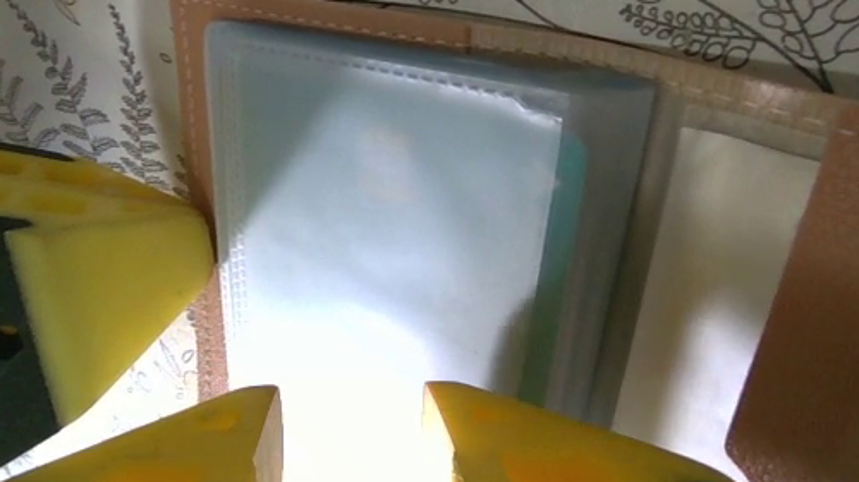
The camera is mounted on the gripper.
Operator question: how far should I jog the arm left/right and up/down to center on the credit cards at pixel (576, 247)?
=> right: 2.6 cm / up: 2.9 cm
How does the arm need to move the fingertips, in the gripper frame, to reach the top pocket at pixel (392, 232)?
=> right: 0.5 cm / up: 2.3 cm / forward: 1.0 cm
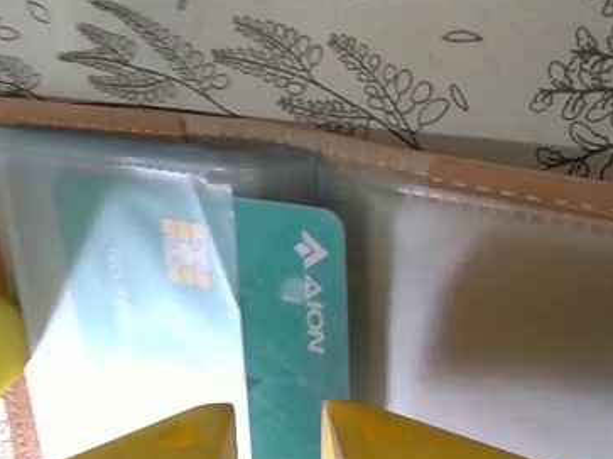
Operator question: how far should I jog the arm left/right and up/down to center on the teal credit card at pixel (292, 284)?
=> right: 0.2 cm / up: 1.8 cm
